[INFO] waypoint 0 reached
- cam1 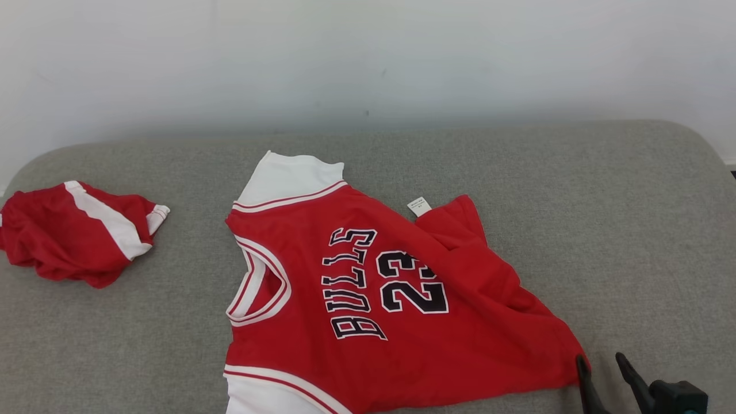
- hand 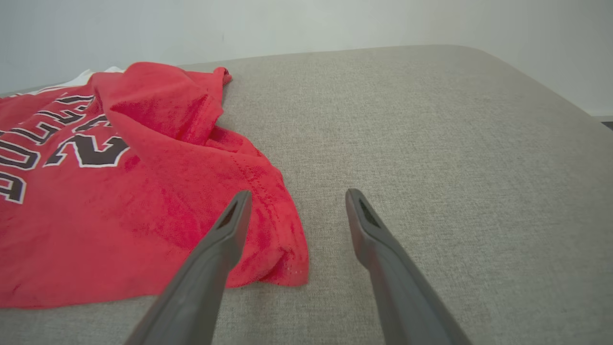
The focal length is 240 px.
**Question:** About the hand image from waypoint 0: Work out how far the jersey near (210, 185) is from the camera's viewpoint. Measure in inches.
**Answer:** 6

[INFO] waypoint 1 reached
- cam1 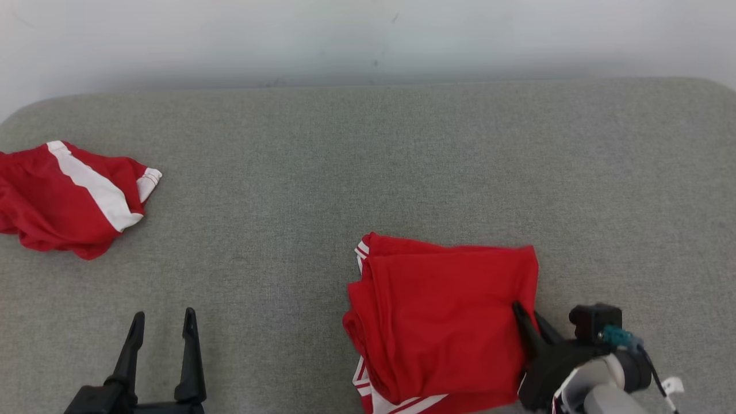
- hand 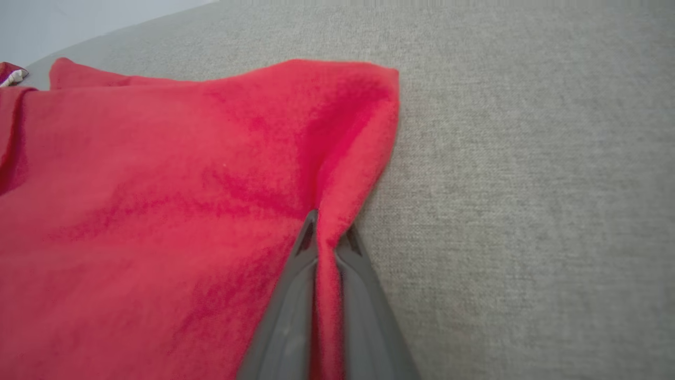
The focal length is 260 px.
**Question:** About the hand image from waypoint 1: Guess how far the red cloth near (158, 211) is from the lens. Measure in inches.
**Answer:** 4

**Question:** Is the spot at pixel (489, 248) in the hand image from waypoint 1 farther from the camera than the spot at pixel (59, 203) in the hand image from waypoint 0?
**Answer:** nope

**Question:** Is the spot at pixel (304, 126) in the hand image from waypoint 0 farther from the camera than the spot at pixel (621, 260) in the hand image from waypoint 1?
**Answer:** yep

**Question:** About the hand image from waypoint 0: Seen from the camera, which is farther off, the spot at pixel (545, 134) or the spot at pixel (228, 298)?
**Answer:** spot at pixel (545, 134)

